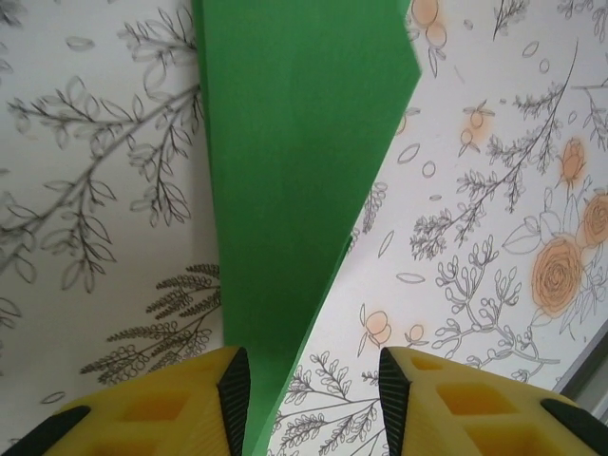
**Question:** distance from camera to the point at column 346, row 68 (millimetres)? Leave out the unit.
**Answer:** 121

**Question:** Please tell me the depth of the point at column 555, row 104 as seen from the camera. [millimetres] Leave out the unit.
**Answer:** 168

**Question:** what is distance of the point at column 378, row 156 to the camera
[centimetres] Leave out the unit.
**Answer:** 13.1

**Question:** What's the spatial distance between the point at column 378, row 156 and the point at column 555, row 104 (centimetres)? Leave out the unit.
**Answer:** 10.2

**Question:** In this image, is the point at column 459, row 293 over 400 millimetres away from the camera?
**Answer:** nope

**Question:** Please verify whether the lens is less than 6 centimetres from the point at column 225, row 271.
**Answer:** nope

